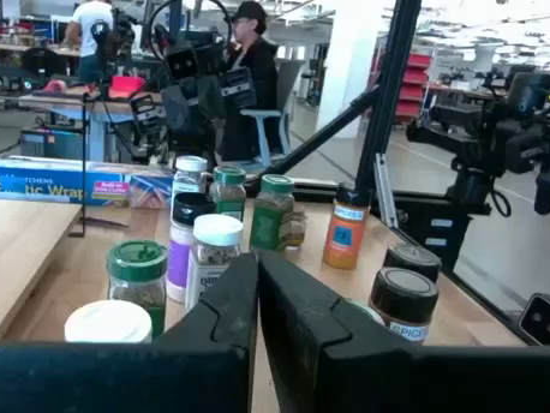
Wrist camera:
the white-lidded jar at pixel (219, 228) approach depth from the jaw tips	20.2 centimetres
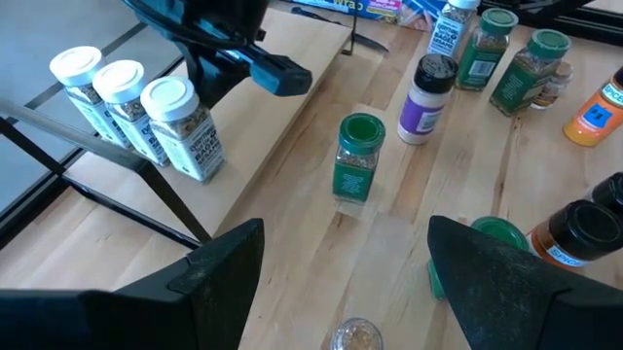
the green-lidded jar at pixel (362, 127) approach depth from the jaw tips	20.4 centimetres
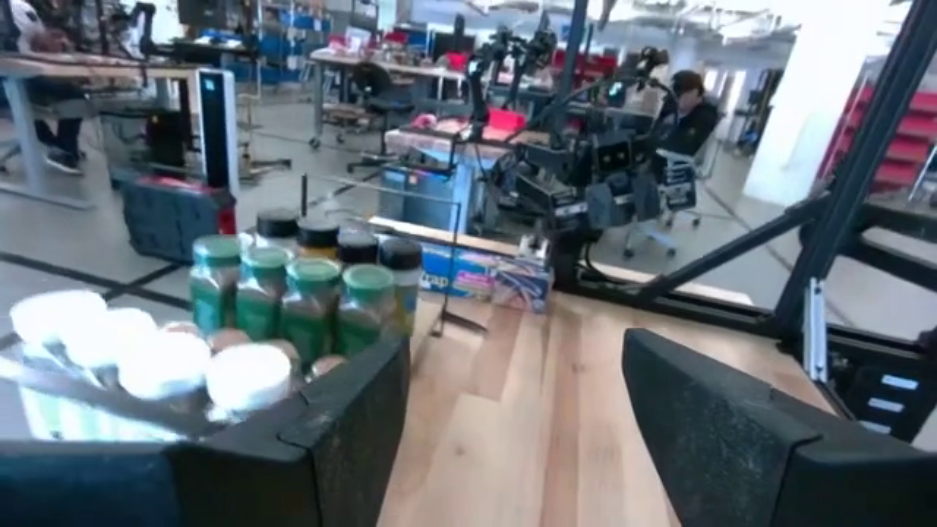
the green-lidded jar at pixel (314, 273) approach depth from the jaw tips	27.4 centimetres
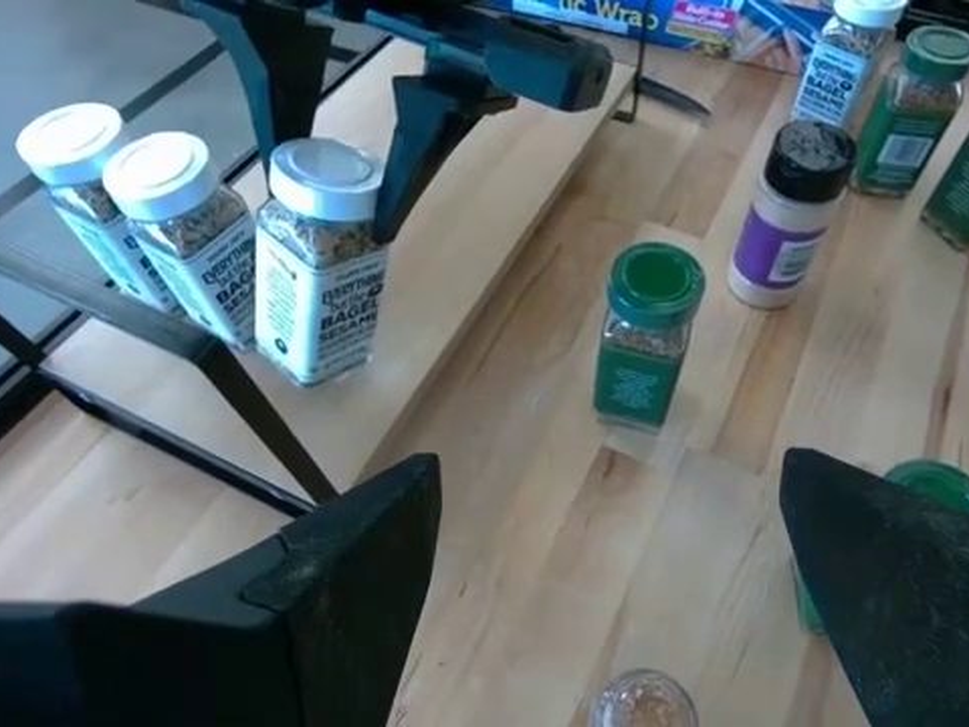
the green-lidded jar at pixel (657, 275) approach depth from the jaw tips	20.2 centimetres
